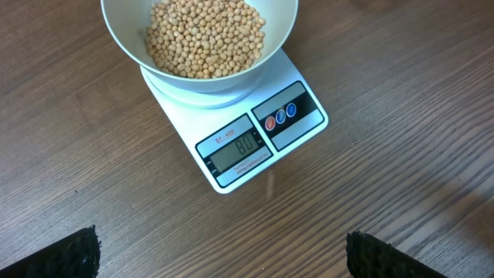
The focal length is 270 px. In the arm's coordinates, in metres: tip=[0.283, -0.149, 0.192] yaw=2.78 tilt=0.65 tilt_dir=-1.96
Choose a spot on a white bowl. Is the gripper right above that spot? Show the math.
White bowl: pixel (127, 12)
Going straight down, the gripper lands at: (224, 215)
Offset right in the image: about -0.092 m
Offset up in the image: about 0.184 m
Image right, in the arm's axes = (cos(yaw), sin(yaw)) = (cos(2.78), sin(2.78)) = (-0.935, 0.354)
Image up, in the arm's axes = (-sin(yaw), cos(yaw)) = (-0.354, -0.935)
Move = offset right * image right + offset up * image up = -0.092 * (-0.935, 0.354) + 0.184 * (-0.354, -0.935) = (0.021, -0.205) m
Target = tip + move = (0.283, -0.149) + (0.021, -0.205) = (0.304, -0.354) m
Length of the move = sqrt(0.021^2 + (-0.205)^2) = 0.206 m
Lined up (within 0.02 m)? 0.206 >= 0.02, so no
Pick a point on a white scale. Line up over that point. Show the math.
White scale: pixel (265, 116)
Going straight down, the gripper lands at: (224, 215)
Offset right in the image: about 0.043 m
Offset up in the image: about 0.107 m
Image right, in the arm's axes = (cos(yaw), sin(yaw)) = (cos(2.78), sin(2.78)) = (-0.935, 0.354)
Image up, in the arm's axes = (-sin(yaw), cos(yaw)) = (-0.354, -0.935)
Move = offset right * image right + offset up * image up = 0.043 * (-0.935, 0.354) + 0.107 * (-0.354, -0.935) = (-0.078, -0.085) m
Target = tip + move = (0.283, -0.149) + (-0.078, -0.085) = (0.205, -0.234) m
Length of the move = sqrt((-0.078)^2 + (-0.085)^2) = 0.115 m
Lined up already (within 0.02 m)? 0.115 >= 0.02, so no
